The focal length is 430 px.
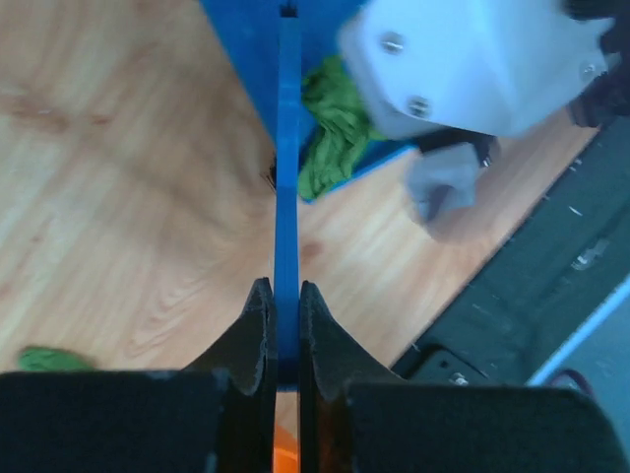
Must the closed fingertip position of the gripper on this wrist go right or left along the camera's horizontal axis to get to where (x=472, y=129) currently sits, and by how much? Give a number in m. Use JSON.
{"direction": "right", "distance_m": 0.054}

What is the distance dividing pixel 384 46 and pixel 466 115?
30mm

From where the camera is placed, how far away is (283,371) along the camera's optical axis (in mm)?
91

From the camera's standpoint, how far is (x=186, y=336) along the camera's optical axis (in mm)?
274

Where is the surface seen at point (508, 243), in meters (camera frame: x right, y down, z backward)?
(0.140, 0.005, -0.315)

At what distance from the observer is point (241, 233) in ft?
0.851

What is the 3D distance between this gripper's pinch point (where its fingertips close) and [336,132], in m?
0.109

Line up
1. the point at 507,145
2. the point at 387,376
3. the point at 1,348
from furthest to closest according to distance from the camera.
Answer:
the point at 507,145, the point at 1,348, the point at 387,376

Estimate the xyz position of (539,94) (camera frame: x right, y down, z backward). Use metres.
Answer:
(0.063, -0.040, -0.122)

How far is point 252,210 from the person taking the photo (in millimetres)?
256

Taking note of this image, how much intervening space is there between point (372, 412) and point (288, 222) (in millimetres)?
97

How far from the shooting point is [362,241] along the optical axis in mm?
283

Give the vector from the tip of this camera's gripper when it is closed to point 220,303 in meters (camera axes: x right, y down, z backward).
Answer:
(-0.052, 0.024, -0.123)

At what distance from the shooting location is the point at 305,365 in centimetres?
7.9

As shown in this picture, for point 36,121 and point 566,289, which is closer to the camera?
point 36,121

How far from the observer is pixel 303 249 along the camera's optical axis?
274 millimetres

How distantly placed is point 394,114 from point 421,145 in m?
0.013

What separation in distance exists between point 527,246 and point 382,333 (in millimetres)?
124

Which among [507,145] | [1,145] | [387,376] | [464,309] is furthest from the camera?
[464,309]

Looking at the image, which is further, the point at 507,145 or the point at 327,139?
the point at 507,145

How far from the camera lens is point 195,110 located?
22.8 centimetres

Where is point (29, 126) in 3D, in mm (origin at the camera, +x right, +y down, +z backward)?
(-146, -56, -208)

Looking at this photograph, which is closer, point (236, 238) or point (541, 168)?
point (236, 238)

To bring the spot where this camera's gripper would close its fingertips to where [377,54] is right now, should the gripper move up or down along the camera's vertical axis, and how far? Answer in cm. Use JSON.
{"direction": "up", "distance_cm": 7.1}

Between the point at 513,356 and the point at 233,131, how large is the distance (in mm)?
280

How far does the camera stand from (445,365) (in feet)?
1.085

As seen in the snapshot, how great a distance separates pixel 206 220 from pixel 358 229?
97 mm
